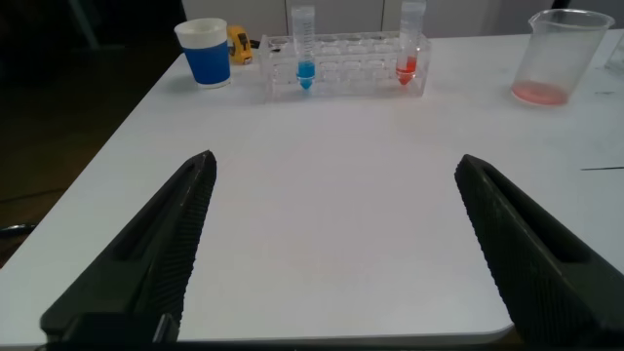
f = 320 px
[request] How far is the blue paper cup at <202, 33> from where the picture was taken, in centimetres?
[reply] 45.1 cm.
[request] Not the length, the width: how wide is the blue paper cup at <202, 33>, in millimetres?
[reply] 63 mm.
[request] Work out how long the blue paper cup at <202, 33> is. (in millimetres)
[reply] 106 mm.
